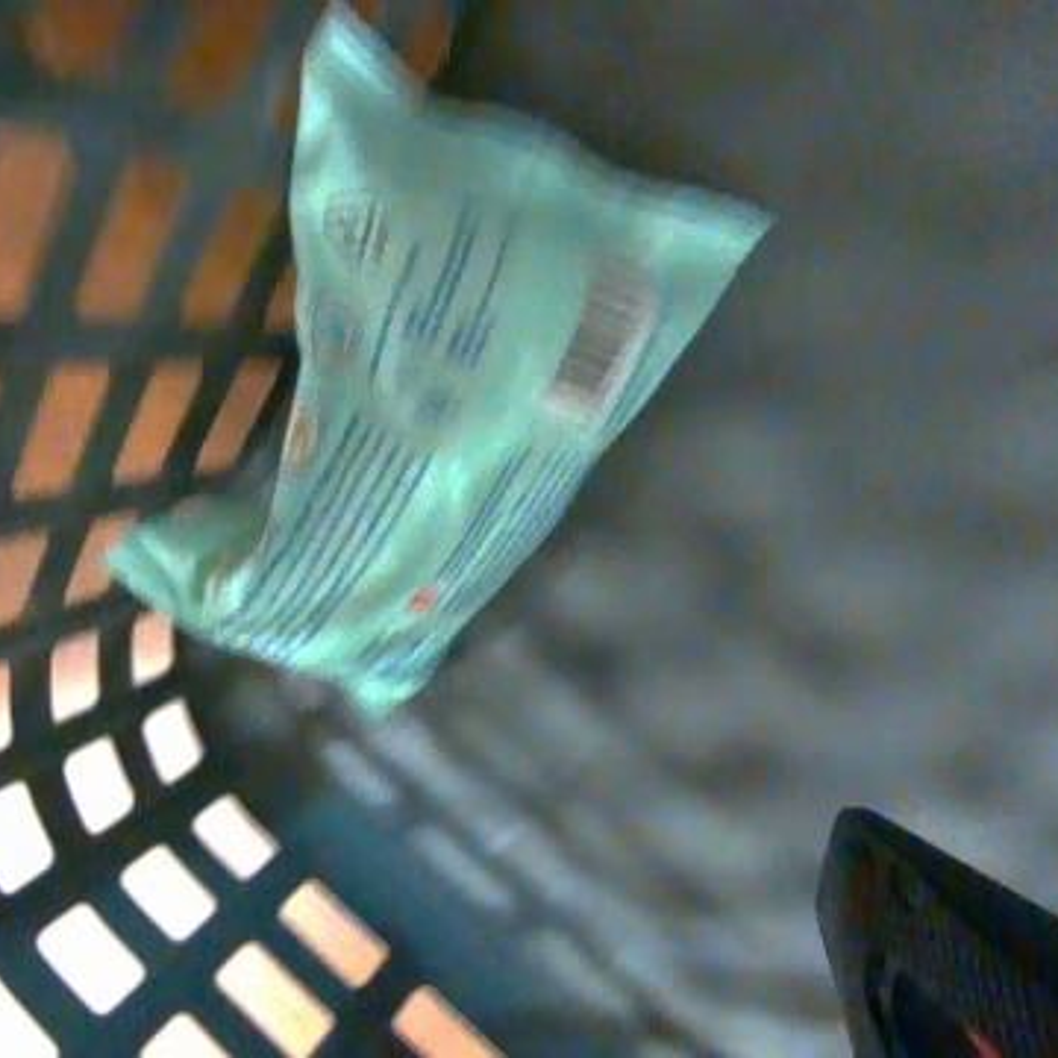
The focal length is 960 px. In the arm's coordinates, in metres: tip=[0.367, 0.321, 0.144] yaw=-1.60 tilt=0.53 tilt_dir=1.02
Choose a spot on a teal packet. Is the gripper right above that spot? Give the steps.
Teal packet: at (518, 274)
Spot straight below the gripper: (645, 600)
Gap right in the image ~ -0.017 m
Gap up in the image ~ 0.063 m
Image right, in the arm's axes = (cos(yaw), sin(yaw)) = (cos(-1.60), sin(-1.60)) = (-0.029, -1.000)
Image up, in the arm's axes = (-sin(yaw), cos(yaw)) = (1.000, -0.029)
Move = gap right * image right + gap up * image up = -0.017 * (-0.029, -1.000) + 0.063 * (1.000, -0.029) = (0.063, 0.015) m
New position = tip + move = (0.367, 0.321) + (0.063, 0.015) = (0.430, 0.336) m
Distance to move = sqrt(0.063**2 + 0.015**2) = 0.065 m
Lined up (within 0.02 m)? 0.065 >= 0.02, so no
